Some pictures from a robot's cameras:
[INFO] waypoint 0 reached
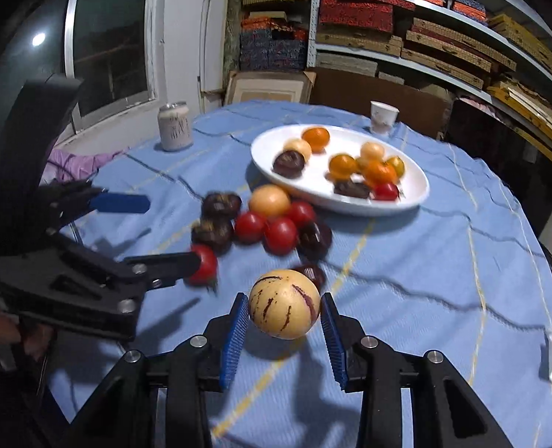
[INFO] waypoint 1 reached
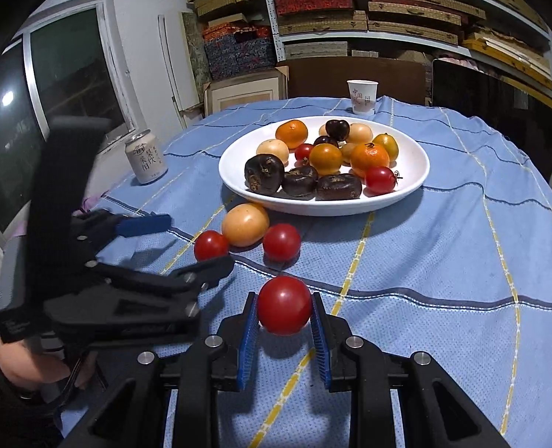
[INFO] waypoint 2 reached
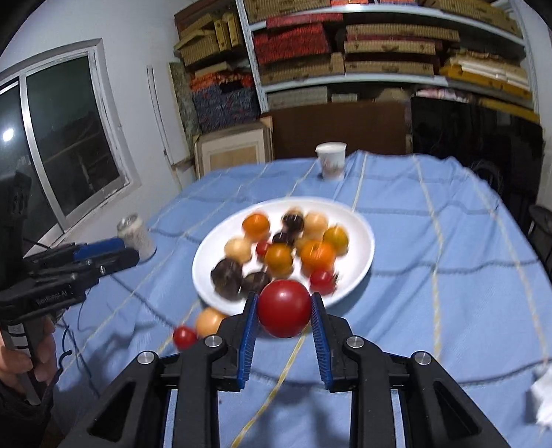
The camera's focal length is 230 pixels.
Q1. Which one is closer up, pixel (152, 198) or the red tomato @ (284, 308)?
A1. the red tomato @ (284, 308)

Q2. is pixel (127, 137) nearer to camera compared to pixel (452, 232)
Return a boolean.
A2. false

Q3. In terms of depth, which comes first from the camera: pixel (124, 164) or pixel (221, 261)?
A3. pixel (221, 261)

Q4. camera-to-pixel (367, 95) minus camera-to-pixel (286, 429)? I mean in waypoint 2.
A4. approximately 101.5 cm

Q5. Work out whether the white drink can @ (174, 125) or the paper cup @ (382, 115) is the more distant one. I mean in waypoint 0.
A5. the paper cup

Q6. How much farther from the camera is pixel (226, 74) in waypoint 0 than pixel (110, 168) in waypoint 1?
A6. 39.2 cm

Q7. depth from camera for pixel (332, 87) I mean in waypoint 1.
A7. approximately 114.9 cm

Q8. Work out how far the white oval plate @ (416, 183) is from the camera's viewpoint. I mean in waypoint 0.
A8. approximately 27.8 cm

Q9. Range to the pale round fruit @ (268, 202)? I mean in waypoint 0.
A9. approximately 22.6 cm

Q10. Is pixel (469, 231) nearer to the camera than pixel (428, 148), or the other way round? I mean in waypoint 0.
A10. pixel (469, 231)

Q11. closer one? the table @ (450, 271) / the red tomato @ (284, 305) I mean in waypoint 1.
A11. the red tomato

